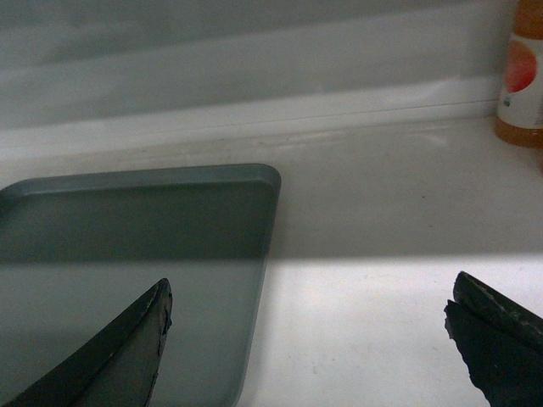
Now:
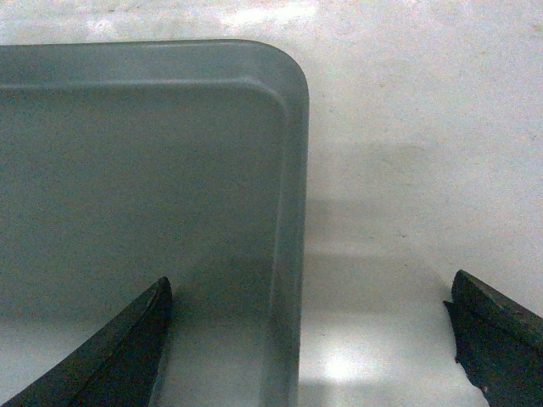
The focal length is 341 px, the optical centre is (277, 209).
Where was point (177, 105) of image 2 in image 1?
[219, 192]
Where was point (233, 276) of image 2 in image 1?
[238, 247]
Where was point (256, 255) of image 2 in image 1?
[247, 240]
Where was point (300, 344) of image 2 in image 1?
[260, 265]
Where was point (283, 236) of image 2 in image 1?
[257, 233]
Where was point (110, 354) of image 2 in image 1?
on the gripper
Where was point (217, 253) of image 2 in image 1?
[232, 239]
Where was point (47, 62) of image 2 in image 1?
[164, 176]
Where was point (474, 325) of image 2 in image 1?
on the gripper
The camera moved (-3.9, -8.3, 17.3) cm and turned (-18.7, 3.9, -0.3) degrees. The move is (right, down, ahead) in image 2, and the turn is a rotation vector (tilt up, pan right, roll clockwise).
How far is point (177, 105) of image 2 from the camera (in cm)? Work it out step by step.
In image 1: (219, 192)
Lens distortion: small
Without the rotation = (219, 192) rotated by (18.7, -3.9, 0.3) degrees = (190, 73)
Disparity in y = 73 - 105 = -32 px
Pixels from centre = 73 - 209 = -136 px
Depth = (focal length * move down - pixels from centre * move ahead) / disparity = (341 * (-8.3) - (-136) * 17.3) / (-32) = (-2830.3 - (-2352.8)) / (-32) = -477.5 / (-32) = 14.9 cm
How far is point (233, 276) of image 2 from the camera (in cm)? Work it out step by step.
In image 1: (238, 247)
Lens distortion: small
Without the rotation = (238, 247) rotated by (18.7, -3.9, 0.3) degrees = (213, 134)
Disparity in y = 134 - 276 = -142 px
Pixels from centre = 134 - 209 = -75 px
Depth = (focal length * move down - pixels from centre * move ahead) / disparity = (341 * (-8.3) - (-75) * 17.3) / (-142) = (-2830.3 - (-1297.5)) / (-142) = -1532.8 / (-142) = 10.8 cm
